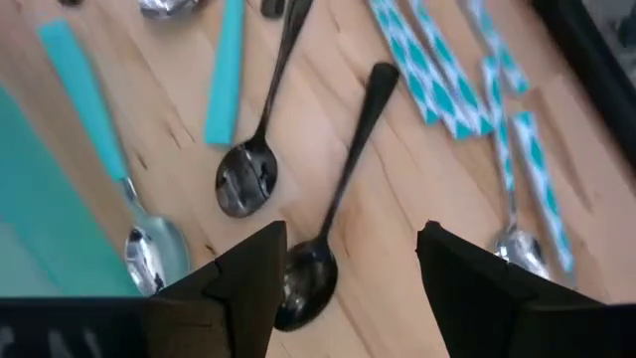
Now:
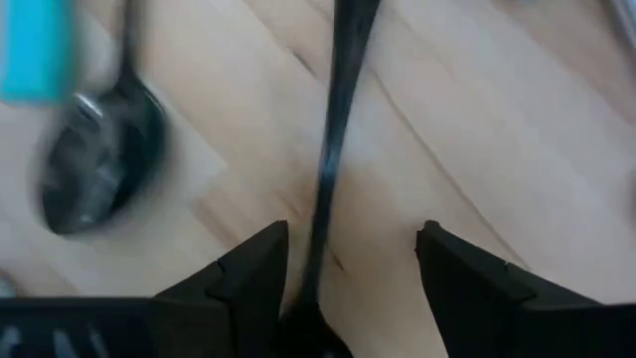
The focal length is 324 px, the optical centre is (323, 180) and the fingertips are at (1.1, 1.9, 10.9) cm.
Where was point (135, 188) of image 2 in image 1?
[268, 197]
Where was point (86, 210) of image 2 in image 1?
[246, 205]
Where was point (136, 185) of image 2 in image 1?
[269, 195]
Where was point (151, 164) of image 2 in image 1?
[270, 186]
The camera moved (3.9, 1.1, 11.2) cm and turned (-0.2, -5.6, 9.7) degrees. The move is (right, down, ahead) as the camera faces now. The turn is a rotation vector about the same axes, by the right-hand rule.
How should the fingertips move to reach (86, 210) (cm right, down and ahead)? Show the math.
Match in image 1: (246, 205)
Lens distortion: small
Corrected for the turn = (246, 205) rotated by (0.2, 5.6, -9.7) degrees = (284, 213)
Disparity in x = 284 - 86 = 198 px
Pixels from centre = 284 - 323 = -39 px
Depth = (focal length * move right - pixels from centre * move ahead) / disparity = (324 * 3.9 - (-39) * 11.2) / 198 = (1263.6 - (-436.8)) / 198 = 1700.4 / 198 = 8.6 cm
Right of the camera = (x - centre x) * depth / focal length = (86 - 323) * 8.6 / 324 = -6.3 cm
Down from the camera = (y - centre y) * depth / focal length = (210 - 180) * 8.6 / 324 = 0.8 cm
From the fingertips = (right, down, depth) - fingertips = (-6.3, 0.8, 8.6) - (1.1, 1.9, 10.9) = (-7.4, -1.1, -2.3) cm
If I closed now, would that point be between the fingertips? no
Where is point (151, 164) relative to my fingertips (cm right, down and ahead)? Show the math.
Match in image 1: (270, 186)
Lens distortion: small
Corrected for the turn = (270, 186) rotated by (0.2, 5.6, -9.7) degrees = (304, 191)
Disparity in x = 304 - 151 = 153 px
Pixels from centre = 304 - 323 = -19 px
Depth = (focal length * move right - pixels from centre * move ahead) / disparity = (324 * 3.9 - (-19) * 11.2) / 153 = (1263.6 - (-212.8)) / 153 = 1476.4 / 153 = 9.6 cm
Right of the camera = (x - centre x) * depth / focal length = (151 - 323) * 9.6 / 324 = -5.1 cm
Down from the camera = (y - centre y) * depth / focal length = (164 - 180) * 9.6 / 324 = -0.5 cm
From the fingertips = (right, down, depth) - fingertips = (-5.1, -0.5, 9.6) - (1.1, 1.9, 10.9) = (-6.2, -2.4, -1.3) cm
If I closed now, would that point be between the fingertips? no
